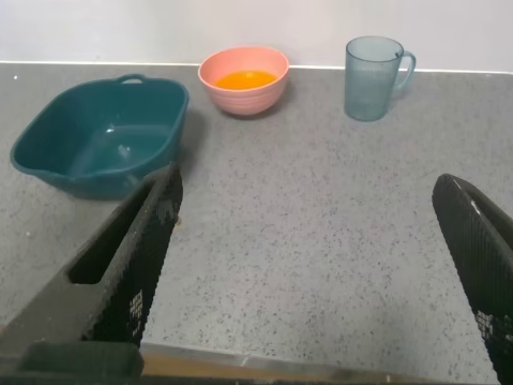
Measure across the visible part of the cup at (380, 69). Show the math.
Real size ~ 12.3 cm
Edges: (380, 36), (380, 117)
Size in the image = 117 - 36 = 81 px
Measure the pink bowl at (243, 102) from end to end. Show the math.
Real size ~ 14.4 cm
Edges: (201, 80), (286, 80)
Size in the image = 286 - 201 = 85 px
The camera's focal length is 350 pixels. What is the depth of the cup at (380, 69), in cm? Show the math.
Depth = focal length * real size / size in the image = 350 * 12.3 / 81 = 53.1 cm
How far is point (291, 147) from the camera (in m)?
0.538
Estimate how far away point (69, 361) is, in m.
0.060
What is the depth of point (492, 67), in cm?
65.1
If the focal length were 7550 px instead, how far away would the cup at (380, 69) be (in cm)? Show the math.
Depth = focal length * real size / size in the image = 7550 * 12.3 / 81 = 1146.5 cm
